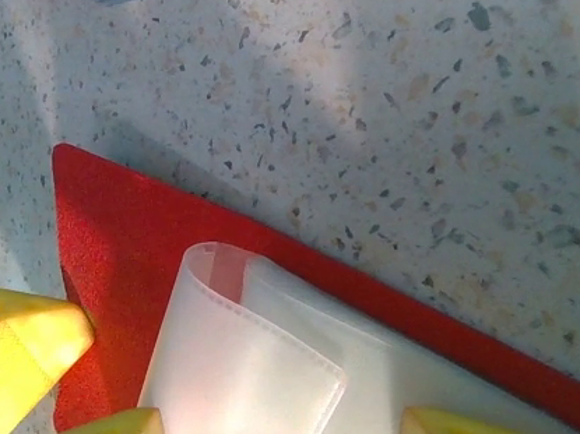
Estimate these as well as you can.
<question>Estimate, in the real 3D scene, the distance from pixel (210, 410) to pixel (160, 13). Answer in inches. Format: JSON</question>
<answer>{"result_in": 4.0}</answer>
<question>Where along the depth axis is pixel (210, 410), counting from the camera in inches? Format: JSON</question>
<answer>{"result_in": 4.2}</answer>
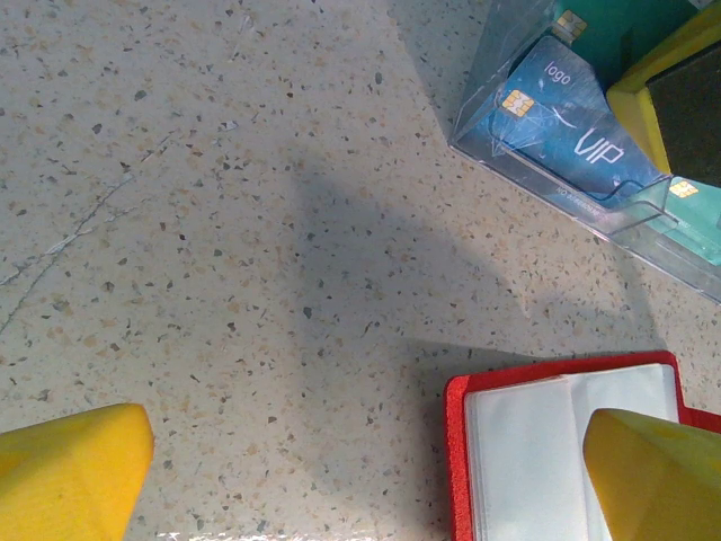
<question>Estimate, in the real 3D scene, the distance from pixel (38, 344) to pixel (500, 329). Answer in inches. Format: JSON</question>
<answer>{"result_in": 6.8}</answer>
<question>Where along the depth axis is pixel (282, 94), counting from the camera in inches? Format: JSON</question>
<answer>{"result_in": 6.8}</answer>
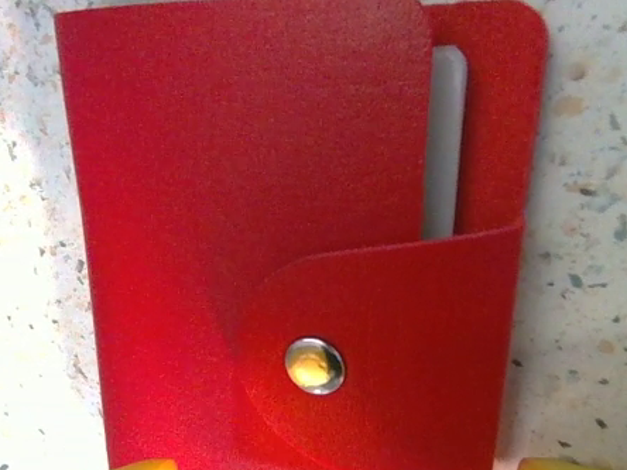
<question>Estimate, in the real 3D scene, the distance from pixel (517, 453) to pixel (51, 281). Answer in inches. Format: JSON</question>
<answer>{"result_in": 4.4}</answer>
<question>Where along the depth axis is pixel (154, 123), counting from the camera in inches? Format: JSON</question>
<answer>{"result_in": 3.7}</answer>
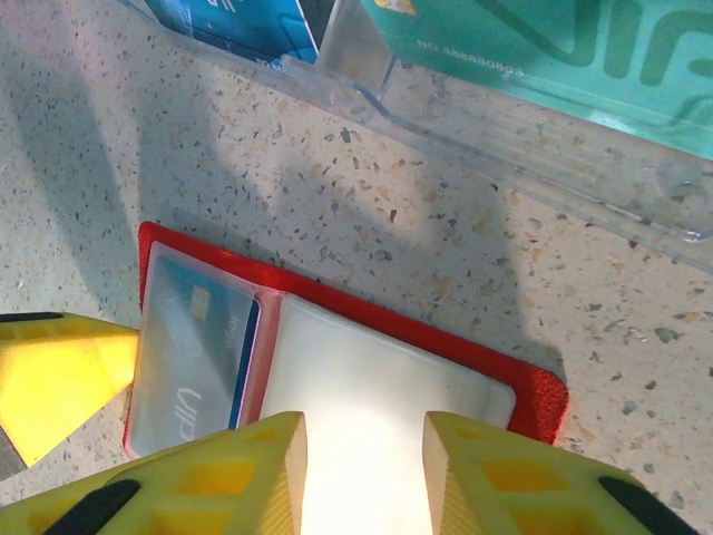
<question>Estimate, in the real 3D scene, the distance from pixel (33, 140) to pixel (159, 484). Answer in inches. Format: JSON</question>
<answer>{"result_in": 9.6}</answer>
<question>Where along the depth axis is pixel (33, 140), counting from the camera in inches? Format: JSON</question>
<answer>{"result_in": 9.1}</answer>
